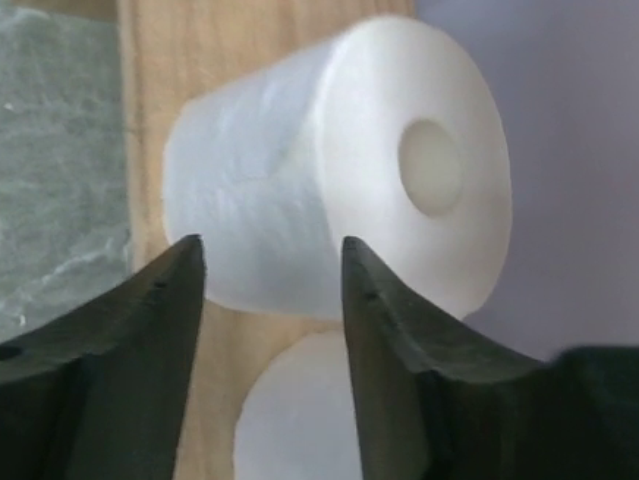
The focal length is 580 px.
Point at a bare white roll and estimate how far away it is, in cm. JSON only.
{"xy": [370, 137], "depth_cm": 19.0}
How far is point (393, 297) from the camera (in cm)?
10.0
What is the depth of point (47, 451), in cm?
5.7
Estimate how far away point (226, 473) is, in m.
0.25
